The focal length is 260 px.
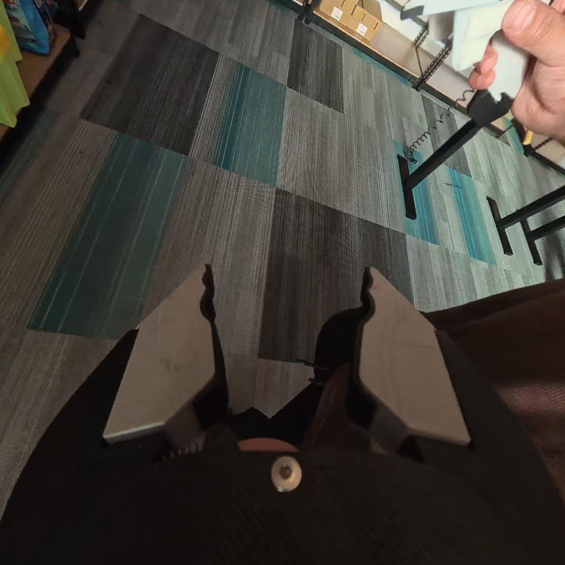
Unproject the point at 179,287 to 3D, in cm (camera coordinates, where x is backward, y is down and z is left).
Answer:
(-11.1, 0.2, 4.3)

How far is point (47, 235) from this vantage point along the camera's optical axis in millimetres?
975

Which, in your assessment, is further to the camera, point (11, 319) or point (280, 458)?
point (11, 319)

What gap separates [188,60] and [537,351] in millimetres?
2070

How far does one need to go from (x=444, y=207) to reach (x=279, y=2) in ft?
7.069

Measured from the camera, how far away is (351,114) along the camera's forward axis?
80.11 inches

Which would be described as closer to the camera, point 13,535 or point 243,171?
point 13,535

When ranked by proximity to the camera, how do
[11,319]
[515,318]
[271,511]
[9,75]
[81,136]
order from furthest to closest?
[81,136]
[9,75]
[11,319]
[515,318]
[271,511]

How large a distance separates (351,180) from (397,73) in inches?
68.22

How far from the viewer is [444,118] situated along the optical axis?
2.652 meters

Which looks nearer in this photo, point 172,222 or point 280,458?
point 280,458

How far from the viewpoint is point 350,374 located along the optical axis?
0.074 metres

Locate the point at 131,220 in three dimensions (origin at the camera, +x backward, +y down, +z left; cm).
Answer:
(-110.7, -25.1, 62.0)

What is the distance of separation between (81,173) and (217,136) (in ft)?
2.217

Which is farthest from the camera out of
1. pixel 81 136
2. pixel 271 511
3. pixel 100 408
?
pixel 81 136

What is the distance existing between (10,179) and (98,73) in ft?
2.348

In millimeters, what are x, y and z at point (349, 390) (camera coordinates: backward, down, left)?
(-76, 32, -20)

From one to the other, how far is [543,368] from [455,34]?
252 mm

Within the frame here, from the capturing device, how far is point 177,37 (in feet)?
5.332

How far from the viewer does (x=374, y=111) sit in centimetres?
218.8

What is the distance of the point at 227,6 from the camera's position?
1.945m

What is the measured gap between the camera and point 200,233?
120.1cm

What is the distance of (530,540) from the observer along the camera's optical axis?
0.140 feet
